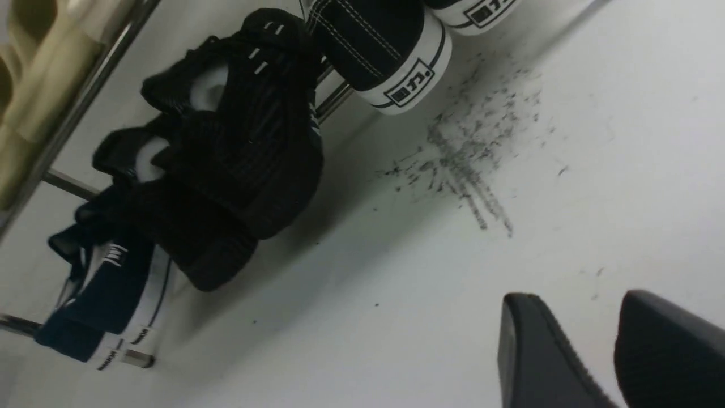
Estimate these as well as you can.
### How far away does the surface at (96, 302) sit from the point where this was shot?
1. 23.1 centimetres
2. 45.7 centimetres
2. 45.7 centimetres

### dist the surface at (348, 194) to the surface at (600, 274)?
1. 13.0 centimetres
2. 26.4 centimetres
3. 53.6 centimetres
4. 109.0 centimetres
2. 26.4 centimetres

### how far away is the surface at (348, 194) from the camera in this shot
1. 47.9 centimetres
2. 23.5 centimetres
1. 47.9 centimetres

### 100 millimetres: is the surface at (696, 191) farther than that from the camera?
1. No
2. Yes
2. Yes

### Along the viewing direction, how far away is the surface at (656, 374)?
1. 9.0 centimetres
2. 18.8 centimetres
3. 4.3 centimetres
1. 9.0 centimetres

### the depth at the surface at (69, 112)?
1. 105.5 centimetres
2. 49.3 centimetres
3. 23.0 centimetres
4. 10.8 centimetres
2. 49.3 centimetres

